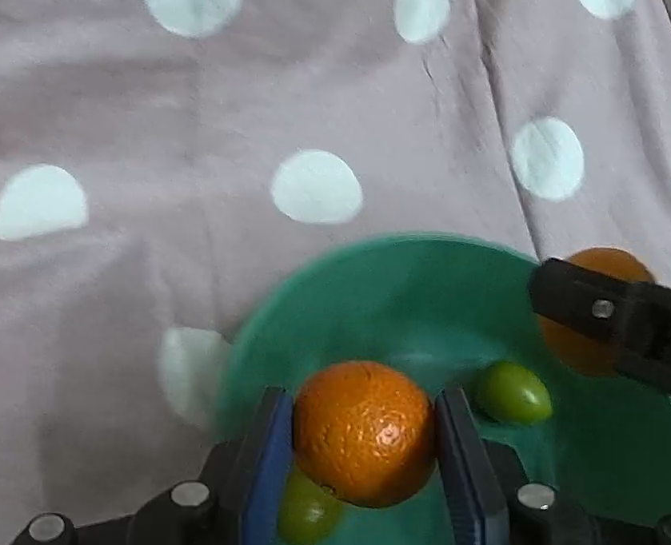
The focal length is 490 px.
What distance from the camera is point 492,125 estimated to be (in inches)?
15.17

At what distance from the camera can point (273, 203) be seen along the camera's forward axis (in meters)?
0.356

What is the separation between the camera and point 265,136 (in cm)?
36.0

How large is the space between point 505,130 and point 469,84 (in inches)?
2.02

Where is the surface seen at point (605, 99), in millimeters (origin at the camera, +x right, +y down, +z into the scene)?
(237, -156, 369)

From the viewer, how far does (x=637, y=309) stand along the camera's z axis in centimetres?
7.9

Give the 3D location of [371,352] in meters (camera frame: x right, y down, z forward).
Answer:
(0.019, 0.043, 0.261)

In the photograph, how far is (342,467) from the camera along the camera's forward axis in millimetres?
103

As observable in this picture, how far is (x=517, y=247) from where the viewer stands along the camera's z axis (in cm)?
37.3

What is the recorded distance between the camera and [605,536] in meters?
0.065

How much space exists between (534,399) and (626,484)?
69 mm

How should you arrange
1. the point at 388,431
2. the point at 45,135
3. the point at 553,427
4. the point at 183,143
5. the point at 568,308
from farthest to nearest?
the point at 183,143 > the point at 45,135 > the point at 553,427 > the point at 568,308 > the point at 388,431

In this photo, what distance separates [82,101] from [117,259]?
0.115 metres

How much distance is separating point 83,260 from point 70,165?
8.5 cm

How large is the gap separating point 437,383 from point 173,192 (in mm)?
220

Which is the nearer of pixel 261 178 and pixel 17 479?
pixel 17 479

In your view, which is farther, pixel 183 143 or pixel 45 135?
pixel 183 143

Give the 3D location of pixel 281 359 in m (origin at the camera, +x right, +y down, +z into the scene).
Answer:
(-0.024, 0.037, 0.210)

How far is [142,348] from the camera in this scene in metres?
0.228

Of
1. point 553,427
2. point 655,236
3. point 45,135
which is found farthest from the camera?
point 655,236

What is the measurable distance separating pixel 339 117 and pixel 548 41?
197 millimetres

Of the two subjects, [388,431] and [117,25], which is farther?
[117,25]

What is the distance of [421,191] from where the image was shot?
38.5 centimetres
